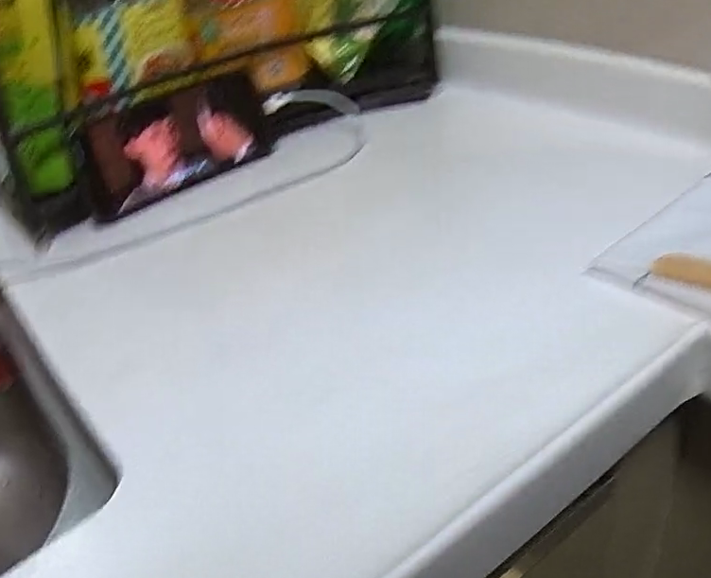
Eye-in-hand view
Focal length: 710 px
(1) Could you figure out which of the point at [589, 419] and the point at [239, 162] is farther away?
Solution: The point at [239, 162].
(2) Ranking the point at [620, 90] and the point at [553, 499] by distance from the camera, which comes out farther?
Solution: The point at [620, 90].
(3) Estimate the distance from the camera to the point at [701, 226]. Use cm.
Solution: ~35.8 centimeters.
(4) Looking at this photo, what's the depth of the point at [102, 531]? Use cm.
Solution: ~25.3 centimeters.
